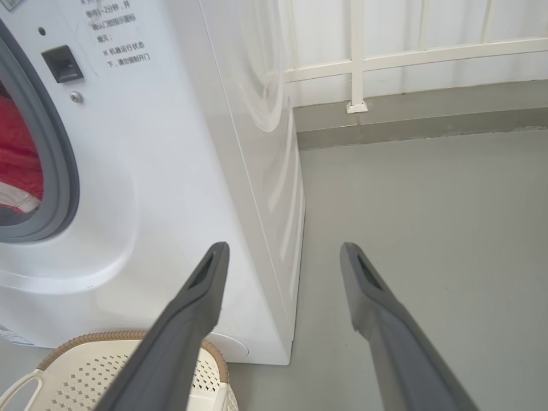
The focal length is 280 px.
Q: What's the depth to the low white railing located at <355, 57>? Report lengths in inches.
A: About 33.8 inches from the camera.
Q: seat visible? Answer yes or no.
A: No
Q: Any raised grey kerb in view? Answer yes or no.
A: Yes
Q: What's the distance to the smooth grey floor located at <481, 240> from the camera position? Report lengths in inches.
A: It's roughly 21.5 inches from the lens.
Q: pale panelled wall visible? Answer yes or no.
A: Yes
